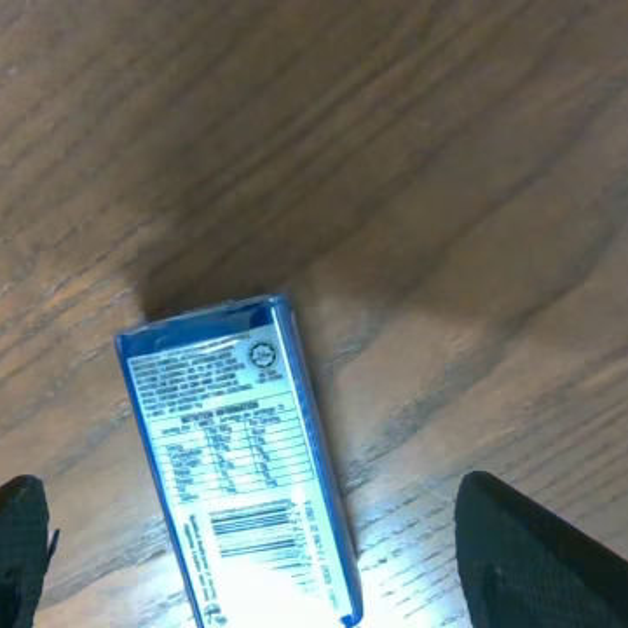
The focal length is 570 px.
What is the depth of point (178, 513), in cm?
12.7
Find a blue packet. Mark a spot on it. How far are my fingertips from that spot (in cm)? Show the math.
Where the fingertips would meet: pixel (242, 519), depth ≈ 9.5 cm
Blue packet: pixel (211, 360), depth ≈ 12.0 cm
Forward = object depth - fingertip depth = 12.0 - 9.5 = 2.5 cm
Right of the fingertips ≈ -0.7 cm
Down from the fingertips ≈ -2.4 cm
Distance = sqrt(forward^2 + right^2 + down^2) = sqrt(2.5^2 + (-0.7)^2 + (-2.4)^2) = 3.5 cm
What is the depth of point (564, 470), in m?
0.14
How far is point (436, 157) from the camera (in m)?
0.13
